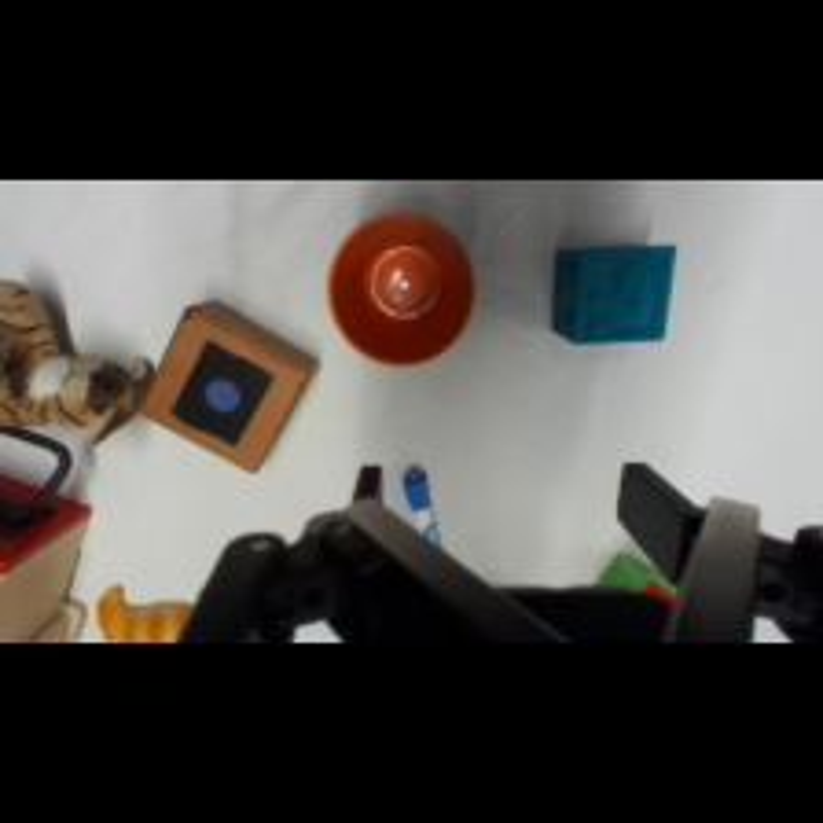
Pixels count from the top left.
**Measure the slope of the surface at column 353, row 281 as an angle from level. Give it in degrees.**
82°

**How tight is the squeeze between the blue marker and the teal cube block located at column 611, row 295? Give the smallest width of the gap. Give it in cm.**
14.0 centimetres

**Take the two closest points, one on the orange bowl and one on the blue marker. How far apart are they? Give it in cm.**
10.4 centimetres

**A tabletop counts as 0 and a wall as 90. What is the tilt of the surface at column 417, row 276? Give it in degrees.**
1°

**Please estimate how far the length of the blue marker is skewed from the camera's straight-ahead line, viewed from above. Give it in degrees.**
15°

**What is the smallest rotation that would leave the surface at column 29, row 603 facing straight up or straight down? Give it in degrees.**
89°

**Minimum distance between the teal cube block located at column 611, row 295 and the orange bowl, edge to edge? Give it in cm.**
6.5 centimetres

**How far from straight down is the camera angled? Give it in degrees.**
17°

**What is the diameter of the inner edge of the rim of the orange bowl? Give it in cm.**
7.4 centimetres

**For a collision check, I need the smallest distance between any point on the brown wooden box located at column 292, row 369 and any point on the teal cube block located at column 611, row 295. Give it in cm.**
16.3 centimetres

